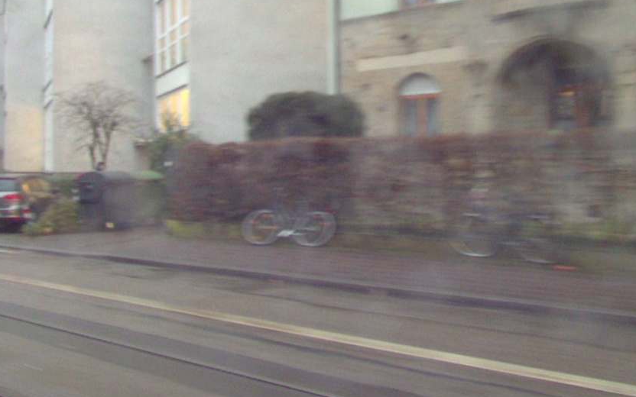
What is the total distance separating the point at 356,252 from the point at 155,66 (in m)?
19.8

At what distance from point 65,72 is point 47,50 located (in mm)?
5600

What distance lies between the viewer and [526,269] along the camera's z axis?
1066 centimetres

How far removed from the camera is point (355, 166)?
1342 cm

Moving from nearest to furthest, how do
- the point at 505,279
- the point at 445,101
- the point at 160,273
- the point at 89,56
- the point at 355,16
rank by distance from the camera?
the point at 505,279 < the point at 160,273 < the point at 445,101 < the point at 355,16 < the point at 89,56

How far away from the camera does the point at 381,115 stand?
789 inches

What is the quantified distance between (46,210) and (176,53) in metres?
10.2

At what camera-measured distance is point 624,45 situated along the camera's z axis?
1398cm

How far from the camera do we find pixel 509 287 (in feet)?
31.2

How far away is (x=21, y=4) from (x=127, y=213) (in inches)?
809

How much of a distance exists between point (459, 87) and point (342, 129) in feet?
14.0

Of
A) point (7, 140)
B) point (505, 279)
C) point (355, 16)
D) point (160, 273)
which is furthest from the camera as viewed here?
point (7, 140)

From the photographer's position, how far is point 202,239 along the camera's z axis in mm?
15740

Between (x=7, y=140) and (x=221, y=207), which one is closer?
(x=221, y=207)

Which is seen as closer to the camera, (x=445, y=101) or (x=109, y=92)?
(x=445, y=101)

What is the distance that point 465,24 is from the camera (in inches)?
633

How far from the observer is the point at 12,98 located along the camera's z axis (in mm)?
34749

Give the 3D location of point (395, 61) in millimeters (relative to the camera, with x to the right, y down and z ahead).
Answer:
(2006, -3481, 19690)

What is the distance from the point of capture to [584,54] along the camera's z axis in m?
16.2

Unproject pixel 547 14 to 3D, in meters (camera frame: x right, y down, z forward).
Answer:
(4.47, -3.51, 14.81)

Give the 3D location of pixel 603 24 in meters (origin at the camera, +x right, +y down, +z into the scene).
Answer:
(5.35, -3.18, 14.27)

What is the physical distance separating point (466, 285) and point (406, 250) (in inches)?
109

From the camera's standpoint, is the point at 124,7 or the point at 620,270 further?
the point at 124,7
